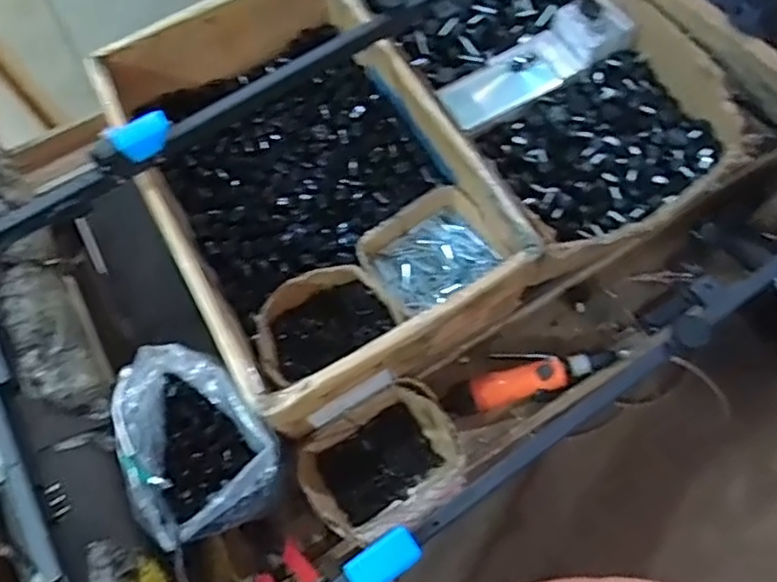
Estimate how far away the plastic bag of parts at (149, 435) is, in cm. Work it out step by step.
Edges: (171, 343), (171, 551)
Real span parallel to the image plane ≈ 21.5 cm
Span in pixels = 551 − 343 = 208 px
Focal length ≈ 660 px
Distance = focal length × real span / span in pixels = 660 × 21.5 / 208 = 68.2 cm
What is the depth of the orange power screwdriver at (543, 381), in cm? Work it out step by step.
Edges: (443, 409), (621, 352)
Real span parallel to the image plane ≈ 23.3 cm
Span in pixels = √((621 − 443)² + (409 − 352)²) = 187 px
Distance = focal length × real span / span in pixels = 660 × 23.3 / 187 = 82.2 cm
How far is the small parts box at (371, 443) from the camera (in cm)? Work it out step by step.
Edges: (314, 509), (452, 420)
Real span parallel to the image plane ≈ 18.7 cm
Span in pixels = √((452 − 314)² + (509 − 420)²) = 164 px
Distance = focal length × real span / span in pixels = 660 × 18.7 / 164 = 75.3 cm
